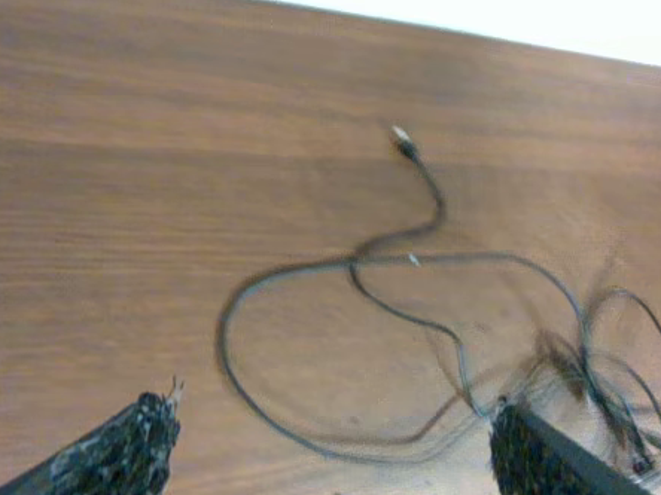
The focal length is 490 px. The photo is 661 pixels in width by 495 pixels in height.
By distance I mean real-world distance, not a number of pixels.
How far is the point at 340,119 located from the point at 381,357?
8.33 inches

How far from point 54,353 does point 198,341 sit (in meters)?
0.094

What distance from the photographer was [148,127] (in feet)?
1.251

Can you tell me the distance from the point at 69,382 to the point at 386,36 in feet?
1.323

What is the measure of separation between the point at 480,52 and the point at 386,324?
30.8 cm

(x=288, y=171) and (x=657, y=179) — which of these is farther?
(x=657, y=179)

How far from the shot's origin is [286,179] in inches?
15.99

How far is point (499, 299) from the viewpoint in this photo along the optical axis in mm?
444

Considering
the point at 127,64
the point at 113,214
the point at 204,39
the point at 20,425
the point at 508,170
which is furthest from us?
the point at 508,170

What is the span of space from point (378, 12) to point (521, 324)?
32.8 cm

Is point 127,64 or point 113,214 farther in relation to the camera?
point 127,64

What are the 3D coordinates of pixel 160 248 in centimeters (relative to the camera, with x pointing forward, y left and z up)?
(36.3, 12.7, -0.1)

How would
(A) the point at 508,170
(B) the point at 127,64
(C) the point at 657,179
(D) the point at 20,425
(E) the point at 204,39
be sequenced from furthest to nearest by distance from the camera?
(C) the point at 657,179 → (A) the point at 508,170 → (E) the point at 204,39 → (B) the point at 127,64 → (D) the point at 20,425

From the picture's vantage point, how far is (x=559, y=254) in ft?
1.565

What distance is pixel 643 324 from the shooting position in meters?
0.492

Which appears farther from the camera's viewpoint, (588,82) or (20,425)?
(588,82)

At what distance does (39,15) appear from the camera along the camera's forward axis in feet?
1.231

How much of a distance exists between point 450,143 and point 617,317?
0.247m

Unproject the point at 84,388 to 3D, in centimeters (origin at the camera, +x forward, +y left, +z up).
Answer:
(32.7, 16.6, -9.6)

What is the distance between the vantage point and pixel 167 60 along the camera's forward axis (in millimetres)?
399

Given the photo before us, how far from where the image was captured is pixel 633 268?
50.5 centimetres

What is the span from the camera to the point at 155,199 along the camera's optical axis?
0.370 meters

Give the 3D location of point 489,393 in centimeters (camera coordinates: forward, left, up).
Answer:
(41.9, -14.0, -12.8)
